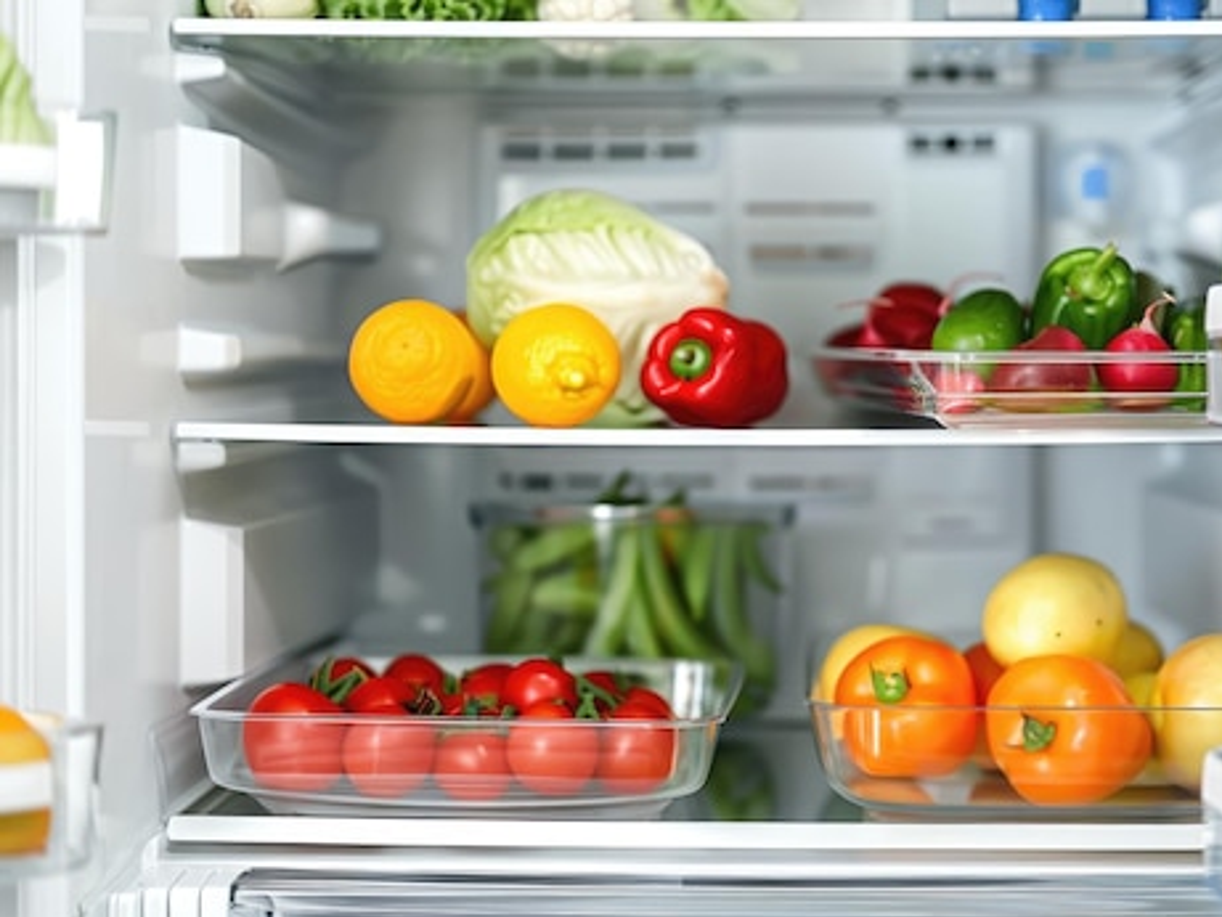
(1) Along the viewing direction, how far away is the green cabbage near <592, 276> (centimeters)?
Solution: 164.4cm
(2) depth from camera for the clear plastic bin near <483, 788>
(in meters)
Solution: 1.499m
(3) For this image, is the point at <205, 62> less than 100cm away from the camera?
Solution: no
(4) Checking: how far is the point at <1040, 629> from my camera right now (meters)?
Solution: 1.586m
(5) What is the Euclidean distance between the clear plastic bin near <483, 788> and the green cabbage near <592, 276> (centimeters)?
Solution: 29.7cm
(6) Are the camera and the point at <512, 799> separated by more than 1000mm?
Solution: yes
